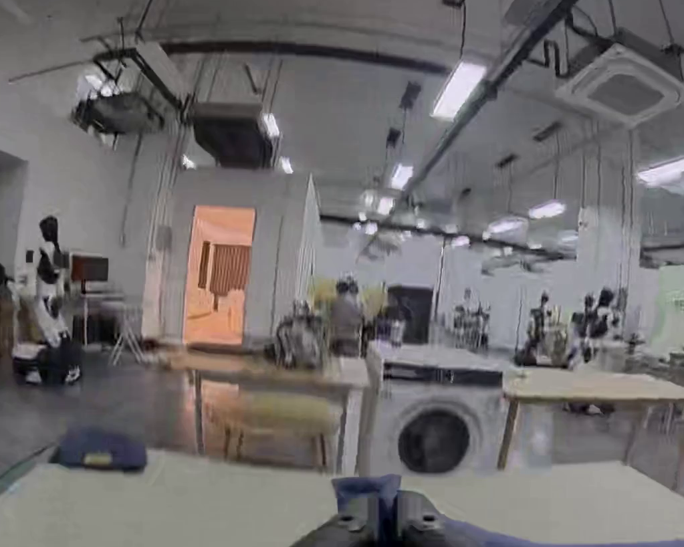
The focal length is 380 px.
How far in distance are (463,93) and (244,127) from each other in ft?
10.00

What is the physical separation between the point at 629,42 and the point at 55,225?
530.8 cm

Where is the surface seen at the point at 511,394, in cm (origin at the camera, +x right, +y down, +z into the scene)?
(80.4, 56.5, 161.8)

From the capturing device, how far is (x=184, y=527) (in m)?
0.67

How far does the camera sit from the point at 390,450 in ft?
5.22

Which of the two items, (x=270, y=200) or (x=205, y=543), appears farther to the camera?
(x=270, y=200)

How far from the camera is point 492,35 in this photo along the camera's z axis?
4.86 m

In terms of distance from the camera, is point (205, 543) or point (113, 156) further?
point (113, 156)

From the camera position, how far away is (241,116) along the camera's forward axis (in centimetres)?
501.1

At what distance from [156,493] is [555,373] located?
2.47m

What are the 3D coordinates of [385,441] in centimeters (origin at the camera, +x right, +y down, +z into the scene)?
(18.8, 75.3, 158.6)

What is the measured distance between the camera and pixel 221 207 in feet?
21.55

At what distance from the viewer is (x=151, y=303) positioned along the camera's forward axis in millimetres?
5837

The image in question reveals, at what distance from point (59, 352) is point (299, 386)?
9.227ft

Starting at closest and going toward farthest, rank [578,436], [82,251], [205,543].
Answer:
1. [205,543]
2. [578,436]
3. [82,251]

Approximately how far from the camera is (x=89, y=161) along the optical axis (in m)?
4.91

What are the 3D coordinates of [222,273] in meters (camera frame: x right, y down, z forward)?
(-2.106, -0.030, 6.544)

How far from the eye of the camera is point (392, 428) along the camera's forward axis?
5.198ft

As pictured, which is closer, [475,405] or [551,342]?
[475,405]

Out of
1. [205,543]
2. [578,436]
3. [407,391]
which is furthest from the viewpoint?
[578,436]

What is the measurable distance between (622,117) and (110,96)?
20.944 feet

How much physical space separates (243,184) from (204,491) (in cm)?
627.3

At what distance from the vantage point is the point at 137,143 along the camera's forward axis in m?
5.74
